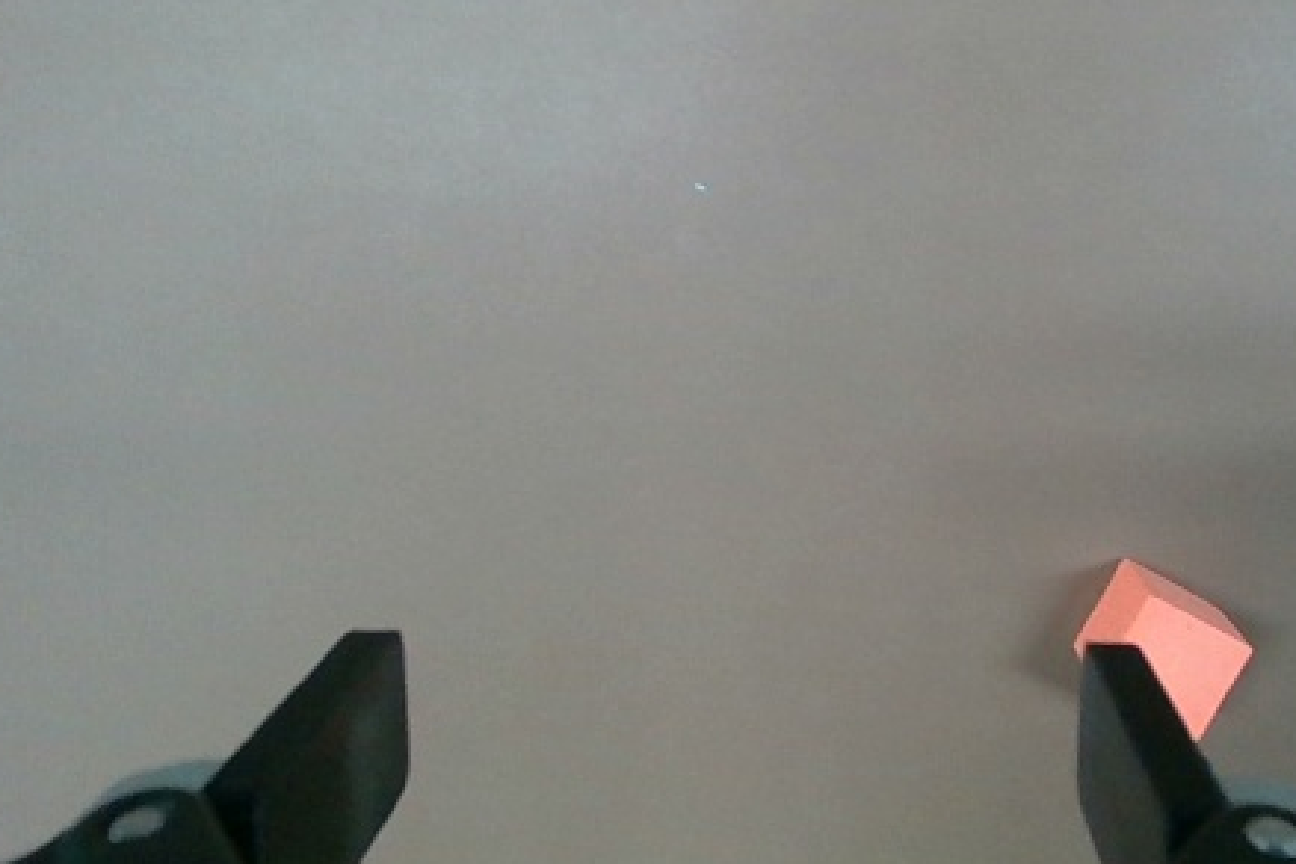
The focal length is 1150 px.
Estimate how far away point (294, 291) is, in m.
0.655
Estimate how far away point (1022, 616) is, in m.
0.657
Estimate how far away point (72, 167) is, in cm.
65.4
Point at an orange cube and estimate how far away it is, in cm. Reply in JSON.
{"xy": [1176, 634], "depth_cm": 59.7}
